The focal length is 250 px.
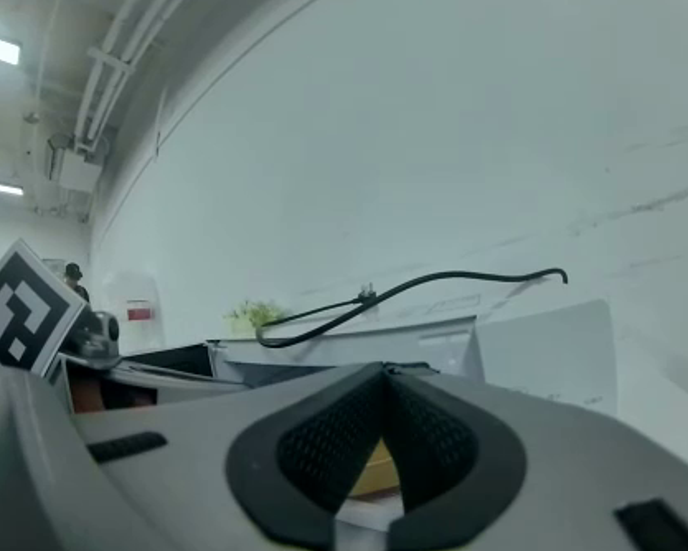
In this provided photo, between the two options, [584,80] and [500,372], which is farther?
[584,80]

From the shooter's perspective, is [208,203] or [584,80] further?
[208,203]

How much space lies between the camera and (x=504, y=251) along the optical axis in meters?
0.41

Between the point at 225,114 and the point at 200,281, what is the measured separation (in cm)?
76.0

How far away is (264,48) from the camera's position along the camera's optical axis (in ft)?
2.80

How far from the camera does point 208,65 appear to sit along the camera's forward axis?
117.3 centimetres

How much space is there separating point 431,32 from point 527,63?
287 mm

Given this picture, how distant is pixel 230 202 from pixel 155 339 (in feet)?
3.62

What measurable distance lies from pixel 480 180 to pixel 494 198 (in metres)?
0.05

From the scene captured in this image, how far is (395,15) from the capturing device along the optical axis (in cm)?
51.3

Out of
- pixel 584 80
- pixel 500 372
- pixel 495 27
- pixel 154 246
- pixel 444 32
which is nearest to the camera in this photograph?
pixel 500 372

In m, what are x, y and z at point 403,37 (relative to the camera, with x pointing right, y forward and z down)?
(0.148, 0.503, -0.673)

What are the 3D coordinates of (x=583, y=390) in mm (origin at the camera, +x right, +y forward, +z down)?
(136, 103, 74)

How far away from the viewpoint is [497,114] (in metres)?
0.40

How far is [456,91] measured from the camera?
0.44m

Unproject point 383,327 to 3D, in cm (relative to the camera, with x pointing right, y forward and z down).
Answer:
(3.2, 20.7, 4.4)

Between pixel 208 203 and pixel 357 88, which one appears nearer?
pixel 357 88

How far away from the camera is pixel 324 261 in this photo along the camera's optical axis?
64.2 cm

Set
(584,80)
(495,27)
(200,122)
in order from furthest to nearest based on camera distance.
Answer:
(200,122)
(495,27)
(584,80)

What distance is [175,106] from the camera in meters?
1.41

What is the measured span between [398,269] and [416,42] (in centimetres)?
62.7

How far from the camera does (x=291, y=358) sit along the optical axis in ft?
0.89

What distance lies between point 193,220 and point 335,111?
0.84 meters
